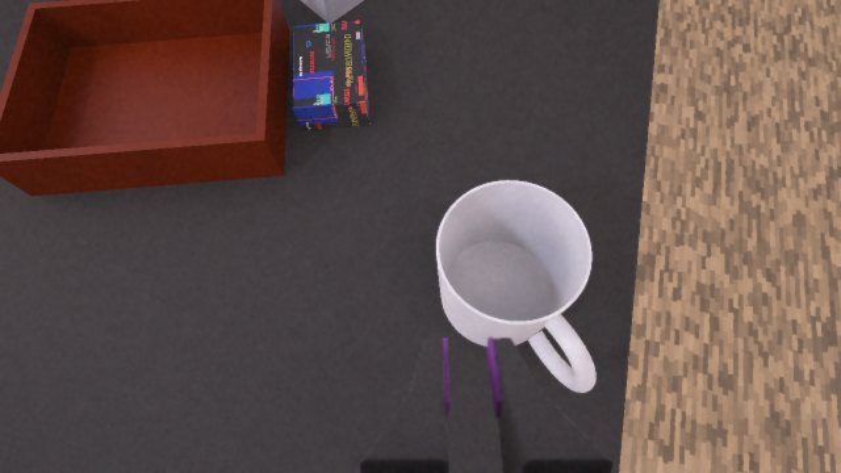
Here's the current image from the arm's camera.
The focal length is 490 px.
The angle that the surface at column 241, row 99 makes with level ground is 0°.
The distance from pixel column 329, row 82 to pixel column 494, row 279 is 7.1 inches.
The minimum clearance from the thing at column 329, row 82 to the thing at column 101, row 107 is 0.5 inches.
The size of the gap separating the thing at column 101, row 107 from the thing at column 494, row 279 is 5.3 inches.
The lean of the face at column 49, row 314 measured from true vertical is 90°.
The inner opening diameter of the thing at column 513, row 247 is 2.9 inches.
